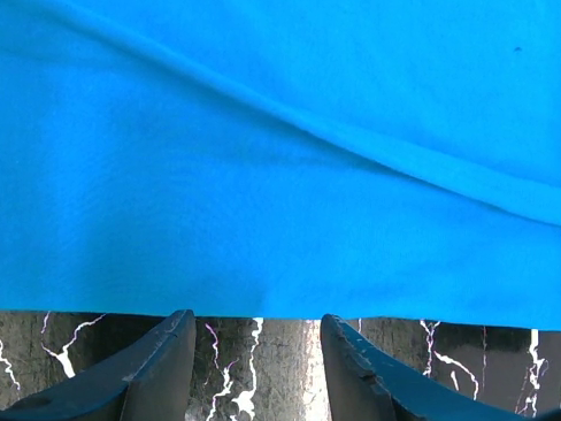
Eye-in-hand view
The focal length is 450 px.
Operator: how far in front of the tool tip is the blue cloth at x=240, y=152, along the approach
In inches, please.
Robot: 3.2 in
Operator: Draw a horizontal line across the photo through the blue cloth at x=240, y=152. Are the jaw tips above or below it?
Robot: below
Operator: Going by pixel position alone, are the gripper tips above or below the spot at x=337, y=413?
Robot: above
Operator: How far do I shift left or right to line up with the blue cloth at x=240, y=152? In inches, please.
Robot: left 0.3 in
